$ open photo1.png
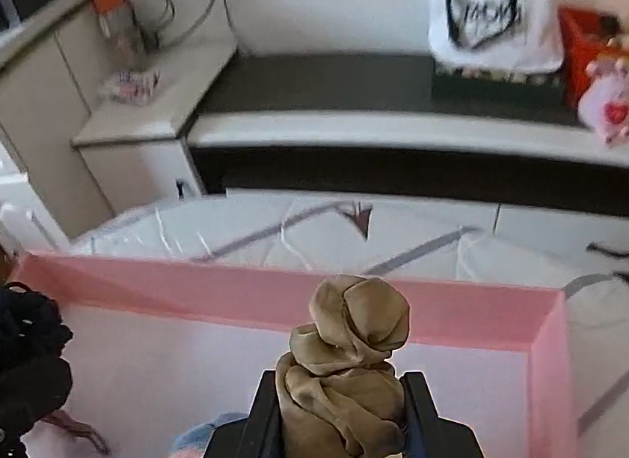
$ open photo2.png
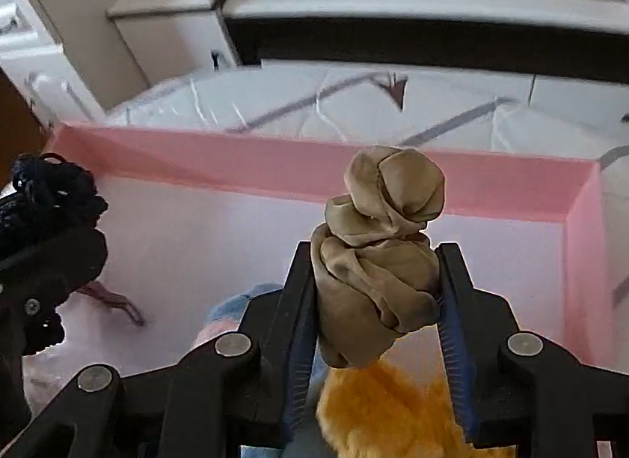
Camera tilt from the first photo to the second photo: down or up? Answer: down
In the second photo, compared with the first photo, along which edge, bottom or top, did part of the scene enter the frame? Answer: bottom
